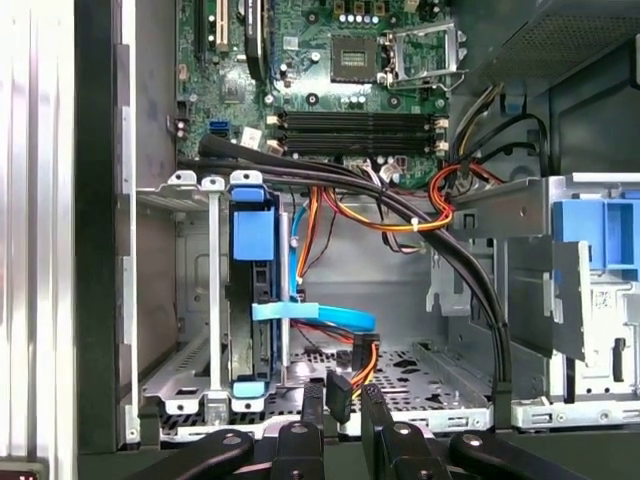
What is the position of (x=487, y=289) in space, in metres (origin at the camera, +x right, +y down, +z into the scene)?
(0.107, 0.029, 0.252)

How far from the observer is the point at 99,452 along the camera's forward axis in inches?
7.59

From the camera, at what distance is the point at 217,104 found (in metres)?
0.35

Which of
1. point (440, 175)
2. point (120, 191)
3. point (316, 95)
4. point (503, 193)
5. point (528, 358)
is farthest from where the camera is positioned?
point (316, 95)

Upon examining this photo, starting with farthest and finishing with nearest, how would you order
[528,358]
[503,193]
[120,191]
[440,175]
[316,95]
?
[316,95], [440,175], [503,193], [528,358], [120,191]

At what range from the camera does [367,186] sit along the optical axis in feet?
0.97

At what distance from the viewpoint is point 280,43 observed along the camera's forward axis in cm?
35.6

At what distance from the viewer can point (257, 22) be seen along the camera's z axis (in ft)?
0.93

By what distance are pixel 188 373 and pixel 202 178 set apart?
144 mm

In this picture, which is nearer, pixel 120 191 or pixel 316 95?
pixel 120 191

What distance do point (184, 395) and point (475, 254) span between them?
0.792ft

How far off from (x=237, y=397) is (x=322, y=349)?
0.15 m

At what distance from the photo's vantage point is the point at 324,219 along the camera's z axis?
37.5 cm

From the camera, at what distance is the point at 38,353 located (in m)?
0.36

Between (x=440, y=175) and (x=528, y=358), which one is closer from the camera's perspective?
(x=528, y=358)

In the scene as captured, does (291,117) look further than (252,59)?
Yes

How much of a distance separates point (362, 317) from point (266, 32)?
0.745ft

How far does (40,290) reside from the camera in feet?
1.18

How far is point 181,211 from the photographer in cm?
35.4

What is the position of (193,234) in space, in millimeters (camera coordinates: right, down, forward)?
(-117, -9, 364)

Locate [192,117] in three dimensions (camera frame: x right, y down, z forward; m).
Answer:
(-0.113, -0.113, 0.350)

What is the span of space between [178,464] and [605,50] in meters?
0.37

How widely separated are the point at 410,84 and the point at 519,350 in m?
0.25
